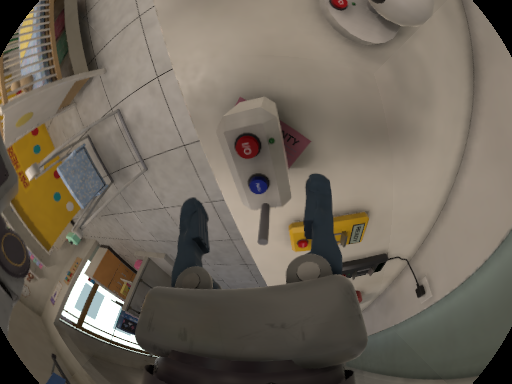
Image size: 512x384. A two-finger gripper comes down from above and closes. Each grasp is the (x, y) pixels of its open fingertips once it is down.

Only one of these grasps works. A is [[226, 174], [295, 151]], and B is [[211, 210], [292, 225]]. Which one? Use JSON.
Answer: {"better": "A", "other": "off_balance"}

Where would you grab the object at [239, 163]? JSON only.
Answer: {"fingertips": [[221, 164], [294, 151]]}

